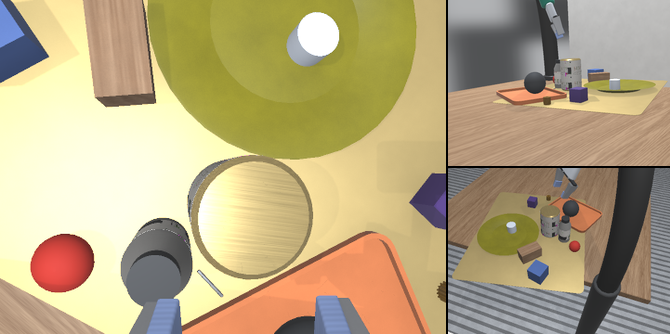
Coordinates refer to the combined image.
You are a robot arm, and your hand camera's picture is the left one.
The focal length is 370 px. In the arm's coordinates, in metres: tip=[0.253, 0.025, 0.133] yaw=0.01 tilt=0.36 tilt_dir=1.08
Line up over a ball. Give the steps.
Ball: pixel (62, 263)
Where the gripper would land: (222, 268)
Error right in the picture ~ -0.105 m
Error up in the picture ~ -0.007 m
Picture right, in the arm's axes = (cos(yaw), sin(yaw)) = (cos(0.01), sin(0.01)) = (1.000, 0.010)
Picture up, in the arm's axes = (-sin(yaw), cos(yaw)) = (-0.010, 1.000)
Move = error right * picture right + error up * picture up = -0.105 * (1.000, 0.010) + (-0.007) * (-0.010, 1.000) = (-0.105, -0.008) m
Goal = tip + move = (0.253, 0.025) + (-0.105, -0.008) = (0.148, 0.017) m
Distance to move = sqrt((-0.105)**2 + (-0.008)**2) = 0.105 m
Already lined up (within 0.02 m)? 0.105 >= 0.02, so no
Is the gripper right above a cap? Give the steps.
Cap: pixel (312, 39)
Where the gripper would land: (222, 268)
Error right in the picture ~ 0.084 m
Error up in the picture ~ 0.162 m
Picture right, in the arm's axes = (cos(yaw), sin(yaw)) = (cos(0.01), sin(0.01)) = (1.000, 0.010)
Picture up, in the arm's axes = (-sin(yaw), cos(yaw)) = (-0.010, 1.000)
Move = error right * picture right + error up * picture up = 0.084 * (1.000, 0.010) + 0.162 * (-0.010, 1.000) = (0.082, 0.163) m
Goal = tip + move = (0.253, 0.025) + (0.082, 0.163) = (0.335, 0.188) m
Distance to move = sqrt(0.082**2 + 0.163**2) = 0.182 m
Lined up (within 0.02 m)? 0.182 >= 0.02, so no
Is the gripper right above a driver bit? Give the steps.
Driver bit: pixel (210, 283)
Where the gripper would land: (222, 268)
Error right in the picture ~ 0.001 m
Error up in the picture ~ -0.040 m
Picture right, in the arm's axes = (cos(yaw), sin(yaw)) = (cos(0.01), sin(0.01)) = (1.000, 0.010)
Picture up, in the arm's axes = (-sin(yaw), cos(yaw)) = (-0.010, 1.000)
Move = error right * picture right + error up * picture up = 0.001 * (1.000, 0.010) + (-0.040) * (-0.010, 1.000) = (0.001, -0.040) m
Goal = tip + move = (0.253, 0.025) + (0.001, -0.040) = (0.254, -0.015) m
Distance to move = sqrt(0.001**2 + (-0.040)**2) = 0.040 m
Lined up (within 0.02 m)? 0.040 >= 0.02, so no
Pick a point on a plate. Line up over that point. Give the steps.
Plate: pixel (267, 86)
Where the gripper would land: (222, 268)
Error right in the picture ~ 0.053 m
Error up in the picture ~ 0.129 m
Picture right, in the arm's axes = (cos(yaw), sin(yaw)) = (cos(0.01), sin(0.01)) = (1.000, 0.010)
Picture up, in the arm's axes = (-sin(yaw), cos(yaw)) = (-0.010, 1.000)
Move = error right * picture right + error up * picture up = 0.053 * (1.000, 0.010) + 0.129 * (-0.010, 1.000) = (0.052, 0.130) m
Goal = tip + move = (0.253, 0.025) + (0.052, 0.130) = (0.305, 0.155) m
Distance to move = sqrt(0.052**2 + 0.130**2) = 0.140 m
Already lined up (within 0.02 m)? 0.140 >= 0.02, so no
